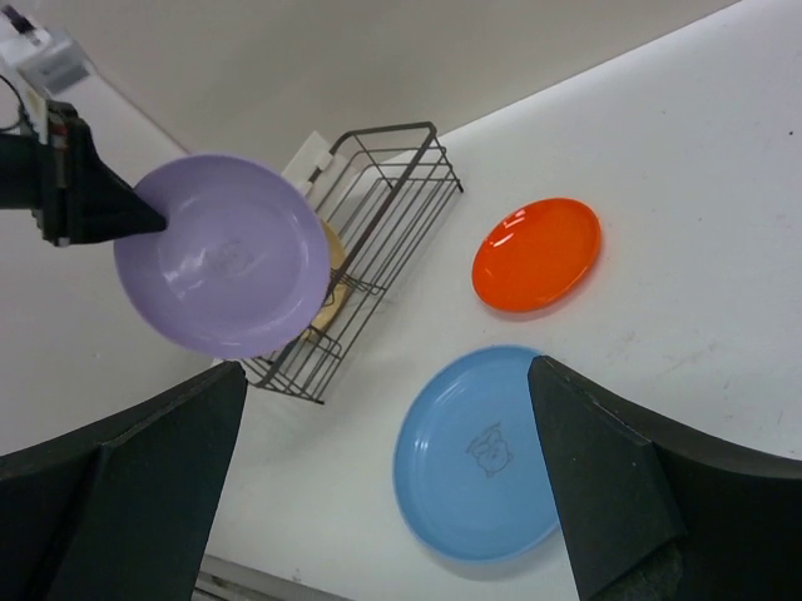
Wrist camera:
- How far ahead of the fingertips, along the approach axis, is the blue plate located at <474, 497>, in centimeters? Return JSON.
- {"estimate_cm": 6.7}
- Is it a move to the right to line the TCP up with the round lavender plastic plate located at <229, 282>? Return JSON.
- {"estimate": false}
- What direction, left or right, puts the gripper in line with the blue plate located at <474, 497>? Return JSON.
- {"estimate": "right"}
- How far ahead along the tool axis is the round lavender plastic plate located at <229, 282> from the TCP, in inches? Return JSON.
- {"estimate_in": 9.7}
